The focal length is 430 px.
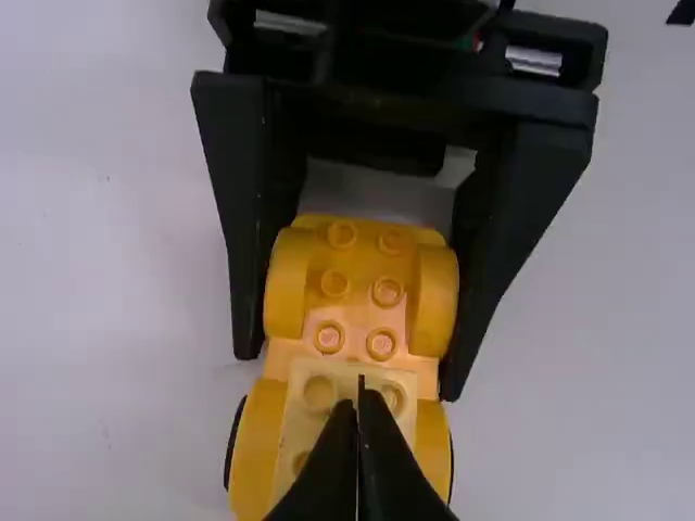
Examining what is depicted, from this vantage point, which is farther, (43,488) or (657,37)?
(657,37)

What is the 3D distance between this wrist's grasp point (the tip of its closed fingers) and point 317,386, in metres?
0.018

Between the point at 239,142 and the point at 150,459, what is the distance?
0.325 feet

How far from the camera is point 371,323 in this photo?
0.119 meters

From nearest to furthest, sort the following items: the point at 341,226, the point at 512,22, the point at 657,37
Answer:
the point at 512,22
the point at 341,226
the point at 657,37

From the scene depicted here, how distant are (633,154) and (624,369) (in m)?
0.091

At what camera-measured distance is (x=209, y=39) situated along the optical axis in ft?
0.585

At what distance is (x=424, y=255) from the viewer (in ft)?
0.396

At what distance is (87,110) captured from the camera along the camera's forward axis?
16.4 cm

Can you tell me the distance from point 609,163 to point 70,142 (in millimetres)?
214

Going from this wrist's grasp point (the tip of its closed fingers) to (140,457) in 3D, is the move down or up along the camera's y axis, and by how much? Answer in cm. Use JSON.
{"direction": "down", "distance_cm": 2.5}

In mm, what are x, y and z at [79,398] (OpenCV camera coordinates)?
(-87, 42, 132)

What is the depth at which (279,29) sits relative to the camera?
0.105 metres

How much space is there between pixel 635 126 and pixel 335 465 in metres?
0.193

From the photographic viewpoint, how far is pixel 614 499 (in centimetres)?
13.5

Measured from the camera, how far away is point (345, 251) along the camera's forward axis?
123mm

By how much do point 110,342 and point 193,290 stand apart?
0.031 m

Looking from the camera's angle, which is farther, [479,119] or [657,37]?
[657,37]

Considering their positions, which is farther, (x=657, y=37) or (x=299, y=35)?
(x=657, y=37)

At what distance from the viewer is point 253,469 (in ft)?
0.343

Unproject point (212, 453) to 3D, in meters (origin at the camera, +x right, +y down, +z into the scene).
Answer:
(-0.045, 0.058, 0.131)

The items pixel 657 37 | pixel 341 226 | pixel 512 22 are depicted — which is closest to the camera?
pixel 512 22

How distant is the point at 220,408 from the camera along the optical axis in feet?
0.442

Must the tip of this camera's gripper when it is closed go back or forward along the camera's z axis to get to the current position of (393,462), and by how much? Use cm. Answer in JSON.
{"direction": "back", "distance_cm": 3.1}

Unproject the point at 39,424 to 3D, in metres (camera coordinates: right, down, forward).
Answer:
(-0.098, 0.049, 0.129)

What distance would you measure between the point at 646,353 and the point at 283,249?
133mm

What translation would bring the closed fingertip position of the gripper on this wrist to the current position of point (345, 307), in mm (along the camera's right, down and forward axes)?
(-4, -22, 24)
